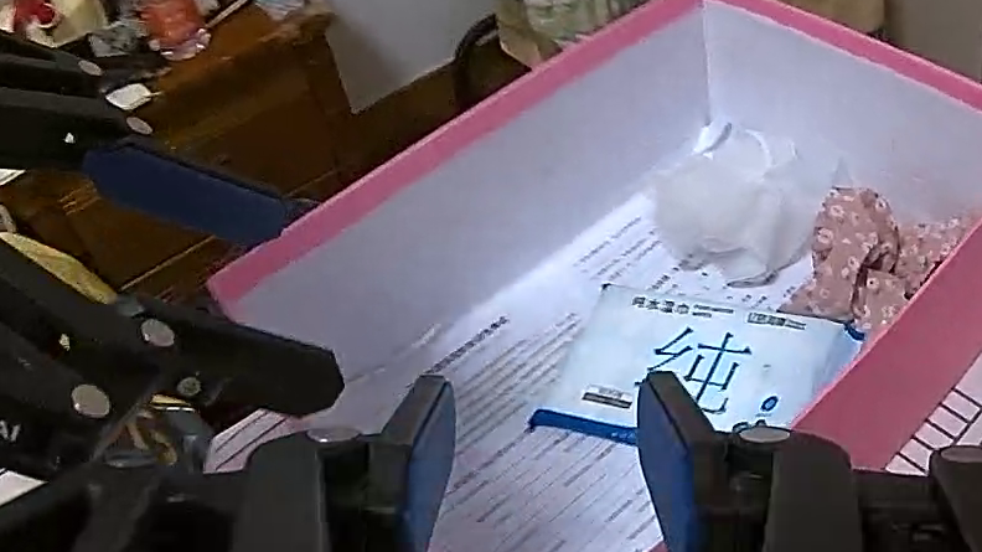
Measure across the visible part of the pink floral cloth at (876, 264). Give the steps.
Real size ≈ 5.4 cm
Opposite edges: (855, 326), (894, 213)
Size in the image = √((894 − 855)² + (326 − 213)²) = 120 px
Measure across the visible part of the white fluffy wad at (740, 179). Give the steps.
Real size ≈ 7.0 cm
Opposite edges: (713, 268), (756, 131)
Size in the image = √((756 − 713)² + (268 − 131)²) = 144 px
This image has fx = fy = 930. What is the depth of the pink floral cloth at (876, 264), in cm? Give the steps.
Distance = focal length × real size / size in the image = 930 × 5.4 / 120 = 41.9 cm
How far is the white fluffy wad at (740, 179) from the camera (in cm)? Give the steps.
Distance = focal length × real size / size in the image = 930 × 7.0 / 144 = 45.2 cm
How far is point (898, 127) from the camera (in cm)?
40.3
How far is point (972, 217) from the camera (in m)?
0.39
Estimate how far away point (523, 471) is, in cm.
38.4
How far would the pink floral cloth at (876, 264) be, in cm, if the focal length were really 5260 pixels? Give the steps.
Distance = focal length × real size / size in the image = 5260 × 5.4 / 120 = 236.7 cm
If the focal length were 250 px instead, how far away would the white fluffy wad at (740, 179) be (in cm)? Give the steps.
Distance = focal length × real size / size in the image = 250 × 7.0 / 144 = 12.2 cm
